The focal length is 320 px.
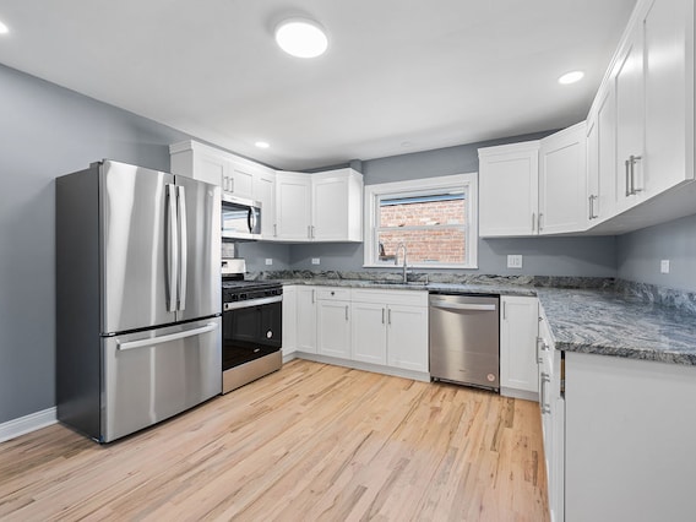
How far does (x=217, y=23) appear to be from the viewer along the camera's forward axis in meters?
1.82

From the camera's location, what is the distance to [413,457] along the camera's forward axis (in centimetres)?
194

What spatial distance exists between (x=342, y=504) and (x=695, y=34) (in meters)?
2.21

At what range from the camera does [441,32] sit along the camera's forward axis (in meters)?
1.83

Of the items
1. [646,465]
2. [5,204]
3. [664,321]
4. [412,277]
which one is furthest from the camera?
[412,277]

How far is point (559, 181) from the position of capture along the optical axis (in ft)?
8.92

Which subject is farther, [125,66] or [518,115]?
[518,115]

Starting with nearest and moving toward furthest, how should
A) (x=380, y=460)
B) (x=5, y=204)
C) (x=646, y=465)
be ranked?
(x=646, y=465) → (x=380, y=460) → (x=5, y=204)

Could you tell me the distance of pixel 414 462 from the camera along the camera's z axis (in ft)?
6.21

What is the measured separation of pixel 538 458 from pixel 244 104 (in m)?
3.30

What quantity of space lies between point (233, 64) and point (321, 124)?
1050 millimetres

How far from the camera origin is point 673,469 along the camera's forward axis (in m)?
0.98

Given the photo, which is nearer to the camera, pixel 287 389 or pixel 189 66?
pixel 189 66

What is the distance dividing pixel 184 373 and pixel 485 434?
2.25 metres

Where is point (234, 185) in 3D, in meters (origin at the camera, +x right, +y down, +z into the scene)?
(-1.20, -0.81, 3.51)

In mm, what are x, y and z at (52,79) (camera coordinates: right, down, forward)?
(-2110, -1304, 2410)

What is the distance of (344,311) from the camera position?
139 inches

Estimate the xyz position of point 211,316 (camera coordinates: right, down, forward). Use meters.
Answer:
(-1.14, 0.47, 2.76)

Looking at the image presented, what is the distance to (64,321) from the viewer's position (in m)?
2.41

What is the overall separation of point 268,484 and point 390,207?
10.4 feet

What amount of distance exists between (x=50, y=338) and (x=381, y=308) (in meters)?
2.67

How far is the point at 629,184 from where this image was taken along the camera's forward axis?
134cm

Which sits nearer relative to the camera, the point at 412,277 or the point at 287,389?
the point at 287,389
